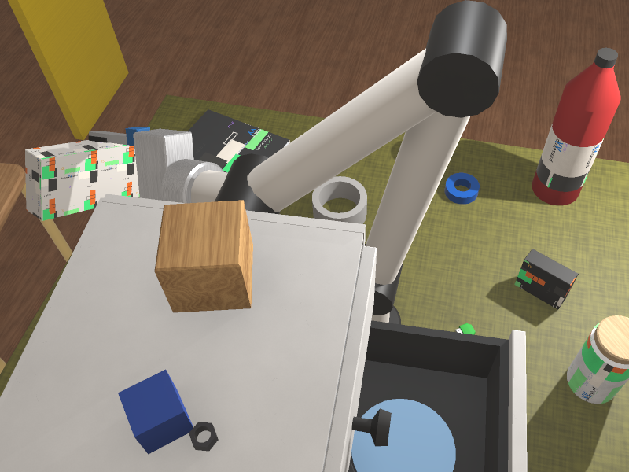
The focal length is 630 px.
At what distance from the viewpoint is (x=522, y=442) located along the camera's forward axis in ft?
1.72

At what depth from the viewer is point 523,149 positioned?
128.0 centimetres

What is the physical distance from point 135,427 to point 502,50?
435 mm

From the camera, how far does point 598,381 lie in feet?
2.96

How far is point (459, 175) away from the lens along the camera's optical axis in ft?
4.01

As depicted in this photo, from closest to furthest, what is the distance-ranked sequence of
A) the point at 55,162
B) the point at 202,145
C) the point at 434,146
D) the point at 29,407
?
1. the point at 29,407
2. the point at 434,146
3. the point at 55,162
4. the point at 202,145

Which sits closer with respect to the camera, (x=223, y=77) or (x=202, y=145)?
(x=202, y=145)

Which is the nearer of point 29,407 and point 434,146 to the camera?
point 29,407

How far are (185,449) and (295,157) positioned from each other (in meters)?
0.33

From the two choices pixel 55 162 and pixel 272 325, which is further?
pixel 55 162

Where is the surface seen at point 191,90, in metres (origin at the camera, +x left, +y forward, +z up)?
(0.459, 2.360, 0.544)

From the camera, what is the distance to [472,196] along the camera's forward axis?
1.19 m

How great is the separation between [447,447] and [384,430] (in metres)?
0.17

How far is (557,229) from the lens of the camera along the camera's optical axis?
45.53 inches

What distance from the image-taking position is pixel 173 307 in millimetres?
474

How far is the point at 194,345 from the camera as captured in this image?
1.521 feet

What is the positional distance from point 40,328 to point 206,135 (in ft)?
2.94

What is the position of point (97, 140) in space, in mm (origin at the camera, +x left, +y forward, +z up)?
(297, 864, 130)

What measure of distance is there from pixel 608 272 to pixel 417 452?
2.147ft

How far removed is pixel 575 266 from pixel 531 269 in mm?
126

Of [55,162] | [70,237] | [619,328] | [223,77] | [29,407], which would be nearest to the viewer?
[29,407]

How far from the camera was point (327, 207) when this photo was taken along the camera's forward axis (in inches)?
47.78

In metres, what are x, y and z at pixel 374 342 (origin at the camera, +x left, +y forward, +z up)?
(-0.060, 0.636, -0.107)
